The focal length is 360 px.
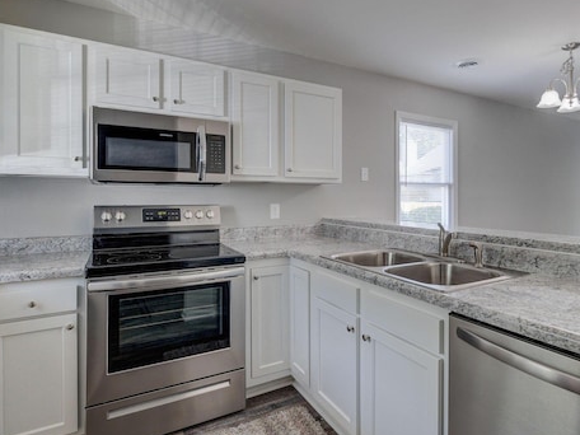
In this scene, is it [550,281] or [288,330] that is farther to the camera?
[288,330]

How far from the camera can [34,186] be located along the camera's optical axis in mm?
2304

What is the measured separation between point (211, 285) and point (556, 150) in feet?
17.3

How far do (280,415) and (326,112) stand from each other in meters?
2.08

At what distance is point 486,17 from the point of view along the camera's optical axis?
2.27 m

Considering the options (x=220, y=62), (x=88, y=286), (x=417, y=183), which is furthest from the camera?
(x=417, y=183)

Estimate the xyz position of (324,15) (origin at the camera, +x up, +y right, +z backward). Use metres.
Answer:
(1.35, 0.24, -2.36)

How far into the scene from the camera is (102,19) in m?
2.42

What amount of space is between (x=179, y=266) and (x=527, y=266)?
66.0 inches

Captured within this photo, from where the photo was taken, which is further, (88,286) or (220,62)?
(220,62)

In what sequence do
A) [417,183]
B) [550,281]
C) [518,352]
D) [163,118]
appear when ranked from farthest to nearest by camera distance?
[417,183] → [163,118] → [550,281] → [518,352]

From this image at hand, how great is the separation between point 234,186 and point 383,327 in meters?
1.68

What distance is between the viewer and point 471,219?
4.10 meters

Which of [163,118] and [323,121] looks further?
[323,121]

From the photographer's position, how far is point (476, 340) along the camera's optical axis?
1.10m

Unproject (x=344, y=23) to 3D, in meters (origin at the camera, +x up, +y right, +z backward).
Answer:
(1.35, 0.38, -2.45)

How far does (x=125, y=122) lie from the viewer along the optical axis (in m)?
2.12

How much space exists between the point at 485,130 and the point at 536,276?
3.38 m

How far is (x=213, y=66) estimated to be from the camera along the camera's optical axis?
2.38m

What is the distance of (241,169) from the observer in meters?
2.50

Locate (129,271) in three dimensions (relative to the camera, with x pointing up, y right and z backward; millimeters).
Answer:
(-260, -777, -1878)

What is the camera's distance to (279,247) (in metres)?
2.48

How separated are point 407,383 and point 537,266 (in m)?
0.75
